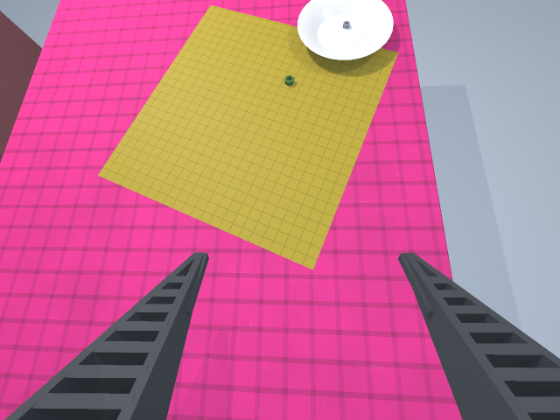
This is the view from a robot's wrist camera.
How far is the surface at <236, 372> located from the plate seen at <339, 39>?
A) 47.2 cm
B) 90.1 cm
A
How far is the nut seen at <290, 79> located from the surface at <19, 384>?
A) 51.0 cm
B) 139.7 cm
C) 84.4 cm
A
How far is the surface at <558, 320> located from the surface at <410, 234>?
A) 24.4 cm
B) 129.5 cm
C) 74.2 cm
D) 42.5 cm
B
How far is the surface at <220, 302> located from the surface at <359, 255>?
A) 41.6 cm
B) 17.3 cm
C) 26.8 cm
B
